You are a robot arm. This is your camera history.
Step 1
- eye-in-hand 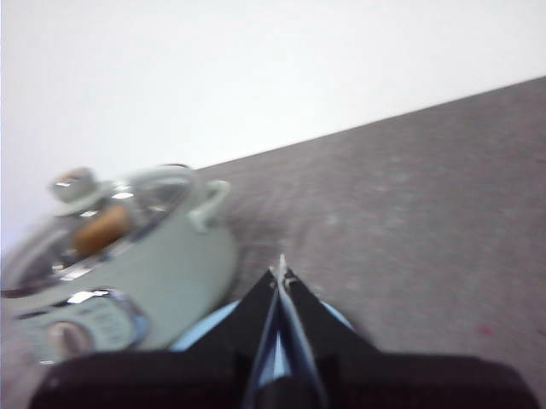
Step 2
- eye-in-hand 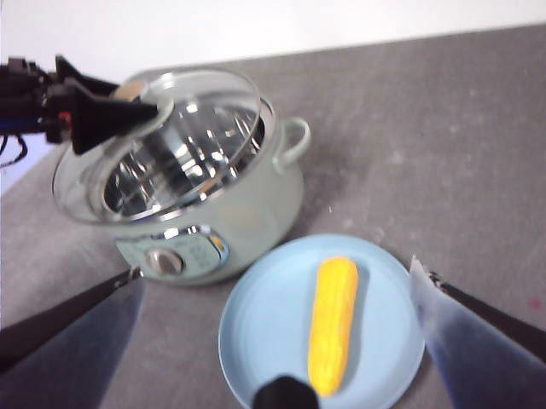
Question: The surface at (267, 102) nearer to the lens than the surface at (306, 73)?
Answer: yes

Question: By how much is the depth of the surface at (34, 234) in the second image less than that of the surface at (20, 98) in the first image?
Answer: 27.7 centimetres

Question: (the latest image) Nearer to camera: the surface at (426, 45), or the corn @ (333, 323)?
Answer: the corn @ (333, 323)

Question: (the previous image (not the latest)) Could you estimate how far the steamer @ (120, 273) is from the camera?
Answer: 34.4 centimetres

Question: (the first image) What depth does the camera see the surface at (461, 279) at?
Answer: 34.4 centimetres

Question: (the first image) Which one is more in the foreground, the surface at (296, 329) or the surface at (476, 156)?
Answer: the surface at (296, 329)

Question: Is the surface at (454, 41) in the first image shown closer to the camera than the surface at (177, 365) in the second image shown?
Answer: no

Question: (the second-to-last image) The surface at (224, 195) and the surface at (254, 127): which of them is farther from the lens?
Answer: the surface at (254, 127)

